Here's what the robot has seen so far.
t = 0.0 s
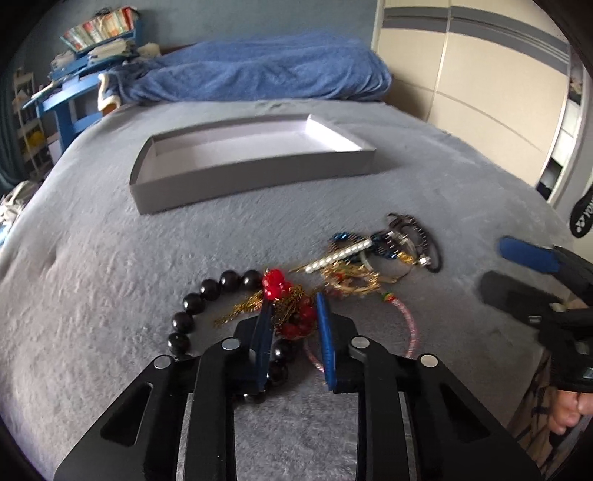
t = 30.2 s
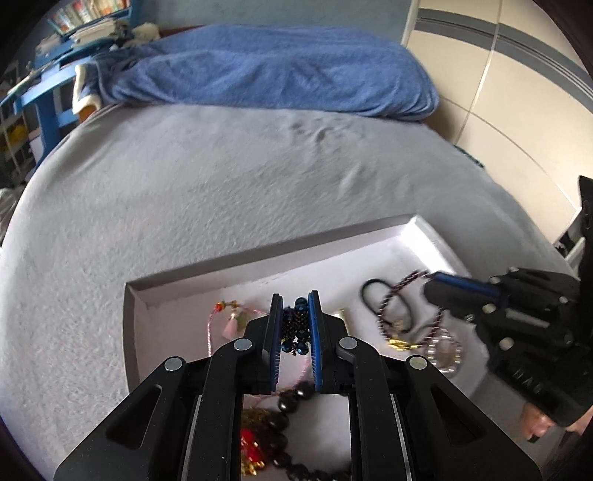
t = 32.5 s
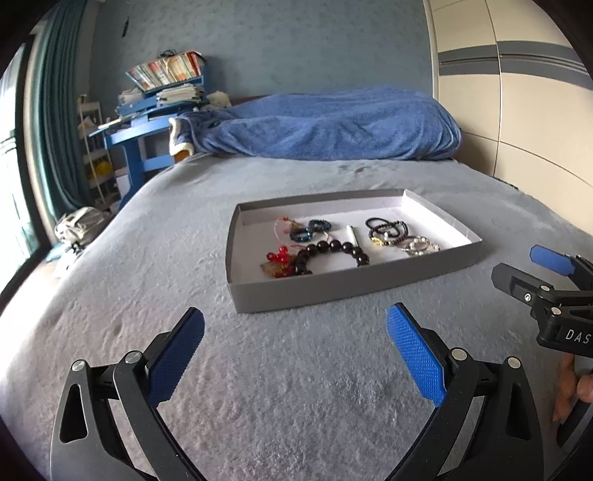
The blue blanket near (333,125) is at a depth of 89 centimeters.
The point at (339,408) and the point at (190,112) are 123 centimeters apart.
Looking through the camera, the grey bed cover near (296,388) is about 13 centimeters away.
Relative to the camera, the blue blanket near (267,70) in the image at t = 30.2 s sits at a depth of 57 centimeters.
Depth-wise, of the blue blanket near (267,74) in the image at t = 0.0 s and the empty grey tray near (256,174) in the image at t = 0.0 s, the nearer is the empty grey tray.
